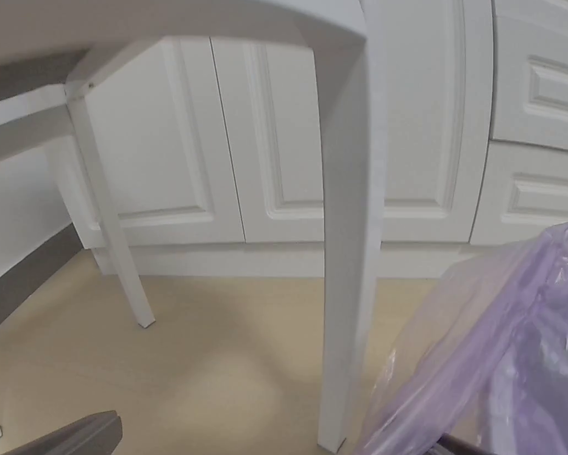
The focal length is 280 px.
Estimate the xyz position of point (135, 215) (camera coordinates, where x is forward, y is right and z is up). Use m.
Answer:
(0.523, -0.293, 0.032)

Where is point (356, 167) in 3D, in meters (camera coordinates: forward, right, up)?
(0.126, 0.032, 0.027)

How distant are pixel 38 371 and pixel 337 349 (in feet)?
1.696

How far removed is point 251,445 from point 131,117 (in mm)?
521

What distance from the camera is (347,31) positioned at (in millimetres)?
92

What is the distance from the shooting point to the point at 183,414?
29.4cm

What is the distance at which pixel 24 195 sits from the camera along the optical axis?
577mm

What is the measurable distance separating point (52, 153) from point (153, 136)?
254 mm

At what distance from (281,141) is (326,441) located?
402 millimetres

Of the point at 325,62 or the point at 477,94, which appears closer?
the point at 325,62

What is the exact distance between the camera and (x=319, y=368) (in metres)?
0.357

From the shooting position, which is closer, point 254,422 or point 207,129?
point 254,422

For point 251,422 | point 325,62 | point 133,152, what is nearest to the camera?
point 325,62

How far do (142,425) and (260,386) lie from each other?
16.6 cm

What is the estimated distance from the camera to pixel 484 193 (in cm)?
42.8

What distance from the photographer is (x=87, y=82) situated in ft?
0.801

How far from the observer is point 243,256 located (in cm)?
54.6

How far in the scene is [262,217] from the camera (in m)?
0.495

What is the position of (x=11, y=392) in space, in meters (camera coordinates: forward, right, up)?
(0.295, -0.460, -0.264)

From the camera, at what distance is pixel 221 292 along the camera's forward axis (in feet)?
1.735

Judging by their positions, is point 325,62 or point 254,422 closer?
point 325,62

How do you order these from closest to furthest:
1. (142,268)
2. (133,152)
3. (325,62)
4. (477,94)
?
1. (325,62)
2. (477,94)
3. (133,152)
4. (142,268)

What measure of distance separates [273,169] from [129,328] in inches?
14.82
